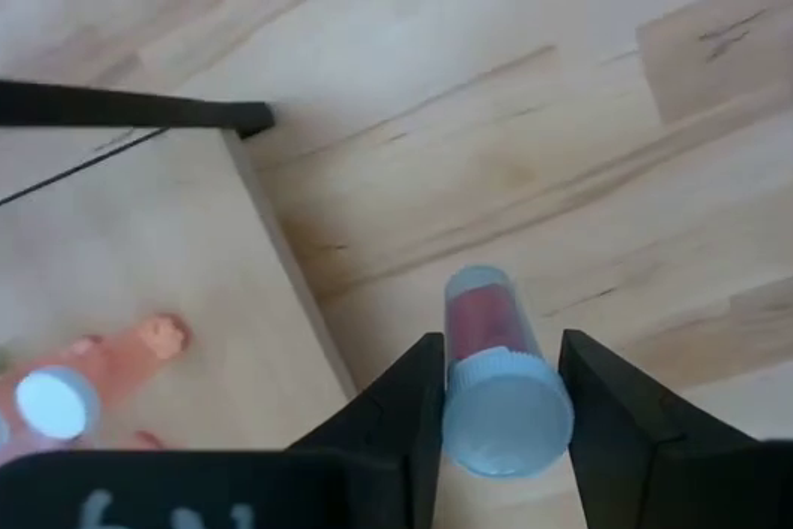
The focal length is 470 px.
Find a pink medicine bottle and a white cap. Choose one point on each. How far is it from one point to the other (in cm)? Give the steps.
Pink medicine bottle: pixel (508, 408), depth ~ 8.9 cm
White cap: pixel (57, 396), depth ~ 17.0 cm
Offset across the image ~ 15.4 cm
Depth offset = 17.0 - 8.9 = 8.1 cm
Straight-line distance = sqrt(offset across the image**2 + depth offset**2) = sqrt(15.4**2 + 8.1**2) = 17.4 cm
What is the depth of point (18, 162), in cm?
26.7
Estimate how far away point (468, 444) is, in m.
0.091
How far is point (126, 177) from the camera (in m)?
0.210
